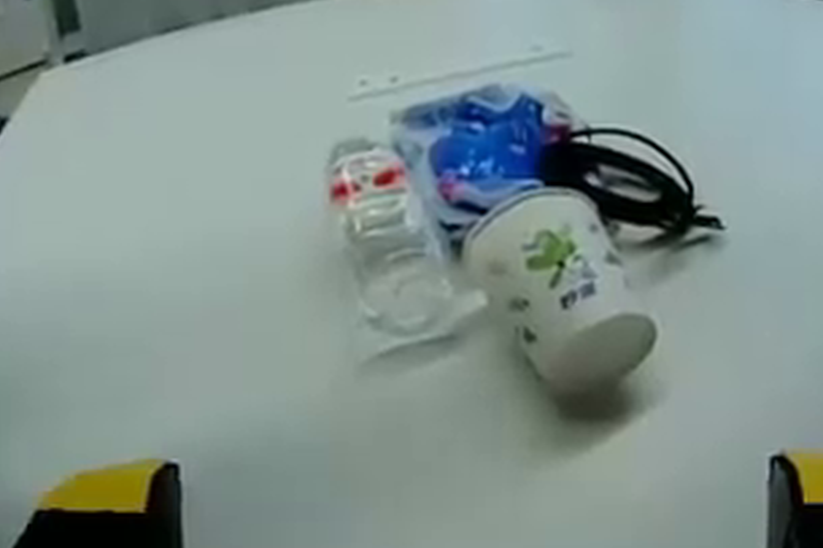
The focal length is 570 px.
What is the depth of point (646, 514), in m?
0.20
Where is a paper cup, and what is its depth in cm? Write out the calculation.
Location: (546, 263)
Endpoints: (504, 203), (624, 373)
Size in pixels = sqrt((624 - 504)^2 + (373 - 203)^2) = 208 px
True size ≈ 9.6 cm
Distance from the camera = focal length * true size / size in pixels = 570 * 9.6 / 208 = 26.3 cm
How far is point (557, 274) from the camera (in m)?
0.24
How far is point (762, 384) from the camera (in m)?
0.25
